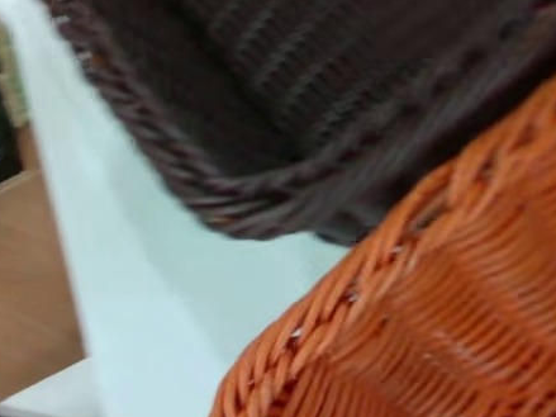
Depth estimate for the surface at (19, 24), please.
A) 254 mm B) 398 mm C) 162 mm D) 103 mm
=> B)
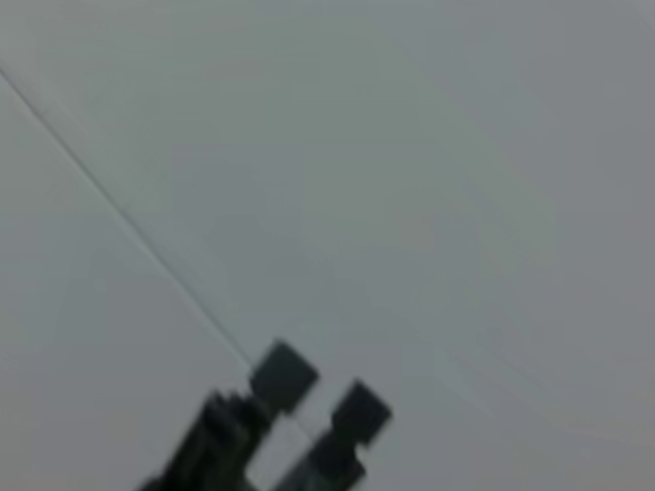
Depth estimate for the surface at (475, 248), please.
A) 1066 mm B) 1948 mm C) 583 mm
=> C)
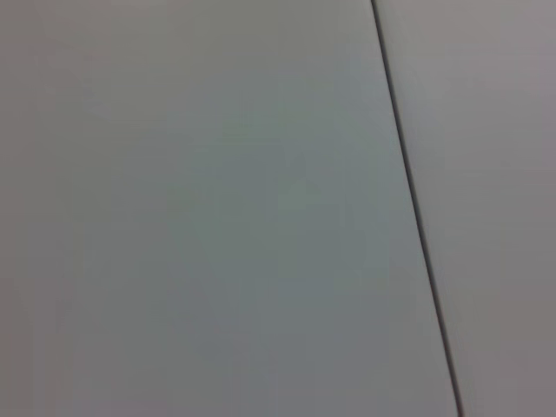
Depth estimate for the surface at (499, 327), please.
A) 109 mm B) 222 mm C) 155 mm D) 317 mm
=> D)
